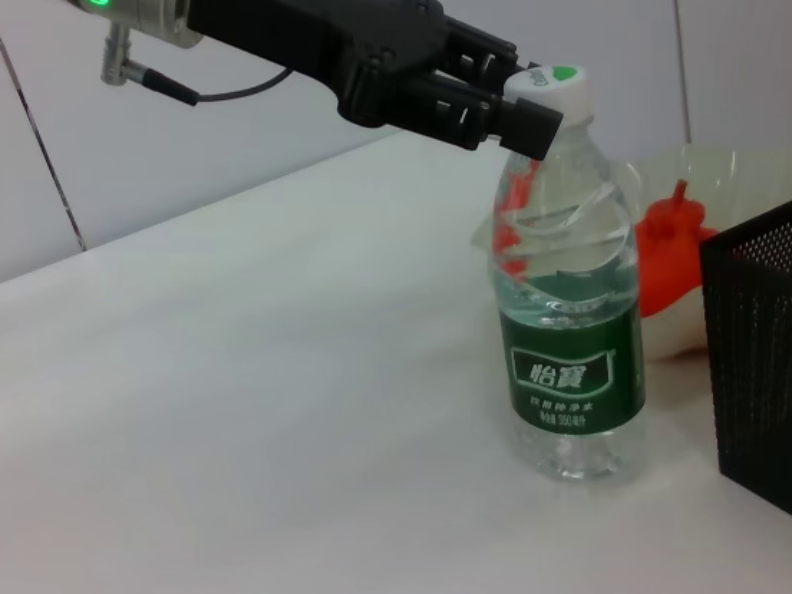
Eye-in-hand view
(1) If a grasp were aimed at the exact centre of this view, on which side of the gripper would the bottle at 564,238 be, right or left?
Solution: right
(2) Cutting the print down the middle and keeping only the right piece, would you still have most of the white cap at 558,88?
Solution: yes
(3) Would cropping away the left half of the photo leave the white cap at 558,88 in it?
Solution: yes
